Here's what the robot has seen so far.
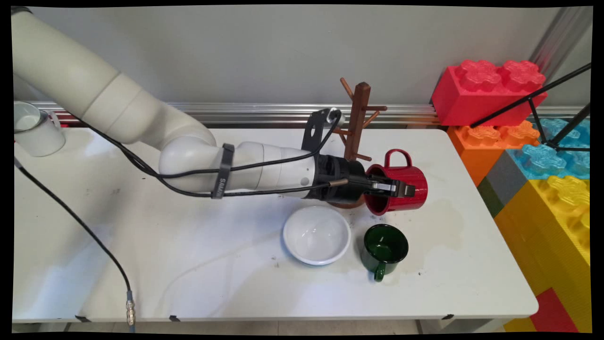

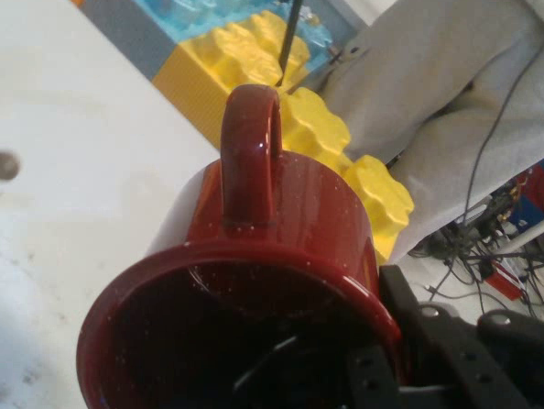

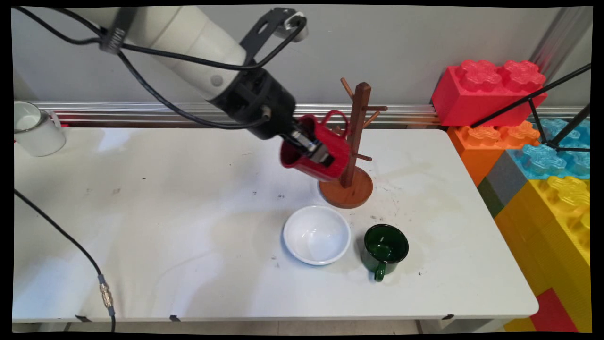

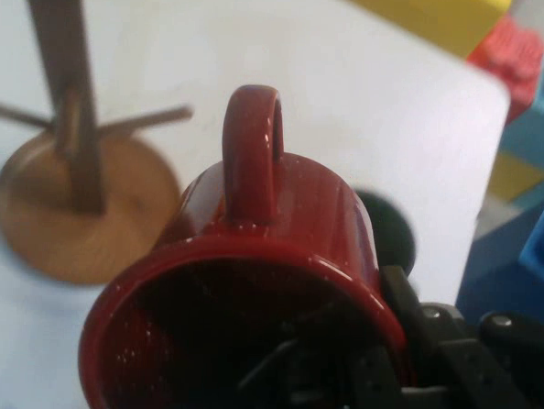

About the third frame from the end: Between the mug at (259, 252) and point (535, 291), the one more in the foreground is the mug at (259, 252).
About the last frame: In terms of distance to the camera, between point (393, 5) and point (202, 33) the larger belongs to point (393, 5).
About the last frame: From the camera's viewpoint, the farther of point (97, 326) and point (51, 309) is point (51, 309).
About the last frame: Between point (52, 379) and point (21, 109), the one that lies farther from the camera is point (21, 109).
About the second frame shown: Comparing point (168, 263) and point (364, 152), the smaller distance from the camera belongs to point (168, 263).
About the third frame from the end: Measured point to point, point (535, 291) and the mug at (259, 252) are 2848 mm apart.
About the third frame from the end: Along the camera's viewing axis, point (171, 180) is 480 mm out.
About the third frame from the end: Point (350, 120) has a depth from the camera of 987 mm.
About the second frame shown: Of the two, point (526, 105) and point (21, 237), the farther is point (526, 105).
